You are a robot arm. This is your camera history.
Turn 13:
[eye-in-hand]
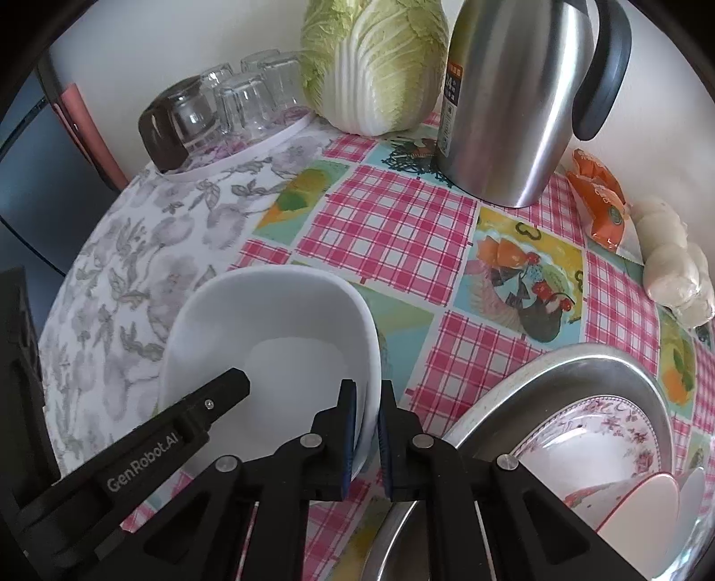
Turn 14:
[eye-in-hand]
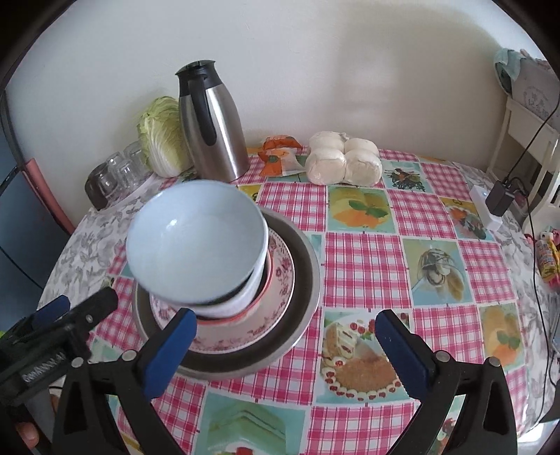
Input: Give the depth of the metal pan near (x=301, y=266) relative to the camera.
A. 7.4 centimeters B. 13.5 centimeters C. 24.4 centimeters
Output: C
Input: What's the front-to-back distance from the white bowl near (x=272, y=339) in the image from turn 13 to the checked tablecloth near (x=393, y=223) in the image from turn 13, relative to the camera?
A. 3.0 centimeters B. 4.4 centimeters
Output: B
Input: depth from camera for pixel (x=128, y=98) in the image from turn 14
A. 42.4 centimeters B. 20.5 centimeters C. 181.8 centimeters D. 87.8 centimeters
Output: A
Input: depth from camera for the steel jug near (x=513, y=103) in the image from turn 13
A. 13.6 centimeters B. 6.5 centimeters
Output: A
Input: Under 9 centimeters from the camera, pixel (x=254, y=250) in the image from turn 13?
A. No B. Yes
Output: A
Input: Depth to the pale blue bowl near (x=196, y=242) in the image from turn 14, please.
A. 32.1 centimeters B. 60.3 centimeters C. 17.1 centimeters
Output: C
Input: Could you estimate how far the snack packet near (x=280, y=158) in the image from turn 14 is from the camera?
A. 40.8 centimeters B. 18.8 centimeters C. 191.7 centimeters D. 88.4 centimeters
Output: A
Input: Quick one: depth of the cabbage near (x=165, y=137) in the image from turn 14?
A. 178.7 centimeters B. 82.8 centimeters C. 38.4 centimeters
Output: C
